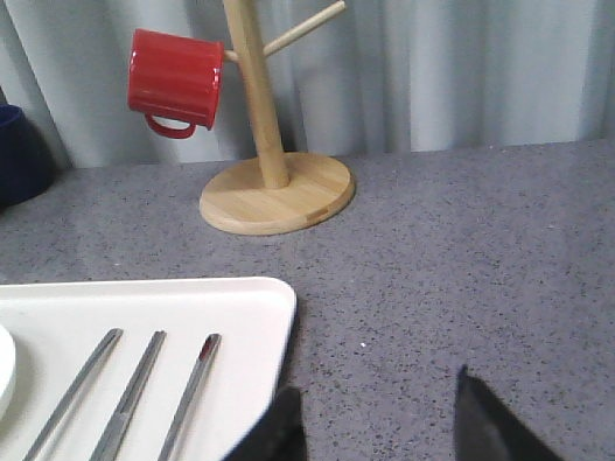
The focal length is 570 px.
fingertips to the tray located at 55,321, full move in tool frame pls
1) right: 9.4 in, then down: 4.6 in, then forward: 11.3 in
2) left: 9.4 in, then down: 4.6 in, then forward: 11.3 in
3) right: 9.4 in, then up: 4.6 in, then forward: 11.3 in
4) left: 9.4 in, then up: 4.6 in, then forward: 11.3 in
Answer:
2)
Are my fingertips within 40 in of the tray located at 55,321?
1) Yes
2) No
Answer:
1)
